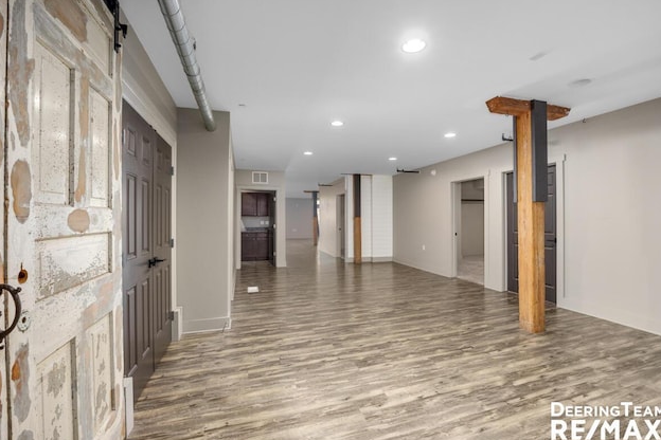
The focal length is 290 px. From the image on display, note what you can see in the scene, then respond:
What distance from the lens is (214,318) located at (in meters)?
3.30

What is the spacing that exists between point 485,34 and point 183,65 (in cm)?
209

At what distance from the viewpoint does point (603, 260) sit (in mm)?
3641

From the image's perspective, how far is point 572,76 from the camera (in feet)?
8.65

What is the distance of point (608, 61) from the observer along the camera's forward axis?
2371 millimetres

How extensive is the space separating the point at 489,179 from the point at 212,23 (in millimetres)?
5072

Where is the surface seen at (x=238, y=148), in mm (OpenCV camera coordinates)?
(-1668, -1301, 5243)

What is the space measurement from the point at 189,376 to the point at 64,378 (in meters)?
1.41

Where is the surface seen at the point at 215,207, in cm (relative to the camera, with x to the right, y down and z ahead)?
(-133, -14, 332)

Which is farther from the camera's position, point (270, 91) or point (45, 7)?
point (270, 91)

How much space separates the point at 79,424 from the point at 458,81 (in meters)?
3.48

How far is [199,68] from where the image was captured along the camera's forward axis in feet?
7.37

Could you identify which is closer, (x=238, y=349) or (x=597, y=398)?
(x=597, y=398)

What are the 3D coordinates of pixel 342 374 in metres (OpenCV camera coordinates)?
(0.10, 1.31, 2.40)

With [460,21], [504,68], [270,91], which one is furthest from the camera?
[270,91]

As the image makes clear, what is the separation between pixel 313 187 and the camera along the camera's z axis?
1202 centimetres

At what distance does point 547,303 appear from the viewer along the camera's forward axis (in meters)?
4.38

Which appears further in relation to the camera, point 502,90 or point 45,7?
point 502,90

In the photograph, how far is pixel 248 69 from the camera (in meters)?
2.48

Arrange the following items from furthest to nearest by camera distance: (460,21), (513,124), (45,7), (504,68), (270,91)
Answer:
(513,124)
(270,91)
(504,68)
(460,21)
(45,7)

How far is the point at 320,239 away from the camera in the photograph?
11632mm

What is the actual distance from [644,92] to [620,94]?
0.69 ft

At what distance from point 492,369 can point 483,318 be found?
136 cm
